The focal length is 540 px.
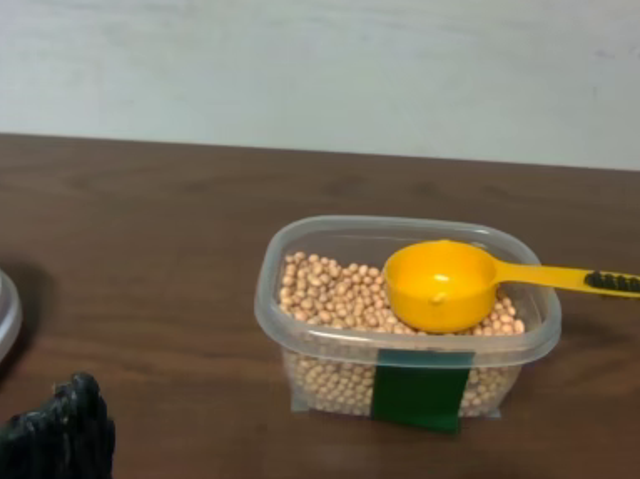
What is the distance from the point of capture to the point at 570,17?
0.537 metres

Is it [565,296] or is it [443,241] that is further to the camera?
[565,296]

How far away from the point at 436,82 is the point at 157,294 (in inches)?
14.46

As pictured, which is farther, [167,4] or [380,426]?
[167,4]

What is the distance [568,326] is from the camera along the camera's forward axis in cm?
36.7

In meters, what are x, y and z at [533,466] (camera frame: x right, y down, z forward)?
(0.111, 0.118, 0.272)

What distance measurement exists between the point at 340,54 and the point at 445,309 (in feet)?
1.195

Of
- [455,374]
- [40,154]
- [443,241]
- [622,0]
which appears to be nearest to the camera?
[455,374]

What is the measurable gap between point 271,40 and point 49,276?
0.309m

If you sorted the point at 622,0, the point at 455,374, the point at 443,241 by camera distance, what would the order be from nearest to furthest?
the point at 455,374, the point at 443,241, the point at 622,0

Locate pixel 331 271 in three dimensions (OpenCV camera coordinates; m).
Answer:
(0.008, 0.019, 0.334)

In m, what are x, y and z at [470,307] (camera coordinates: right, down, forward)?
(0.081, 0.037, 0.285)

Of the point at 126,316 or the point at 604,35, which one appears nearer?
the point at 126,316

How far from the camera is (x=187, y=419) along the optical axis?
0.301 metres

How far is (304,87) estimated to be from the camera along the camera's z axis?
0.582 m

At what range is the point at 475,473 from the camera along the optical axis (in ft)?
0.883

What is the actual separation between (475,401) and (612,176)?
17.64 inches

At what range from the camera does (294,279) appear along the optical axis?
0.311m

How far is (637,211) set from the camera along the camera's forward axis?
530 millimetres

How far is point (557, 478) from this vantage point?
0.871 ft

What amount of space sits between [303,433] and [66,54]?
472 mm

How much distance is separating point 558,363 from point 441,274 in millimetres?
111

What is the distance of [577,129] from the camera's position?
23.67 inches
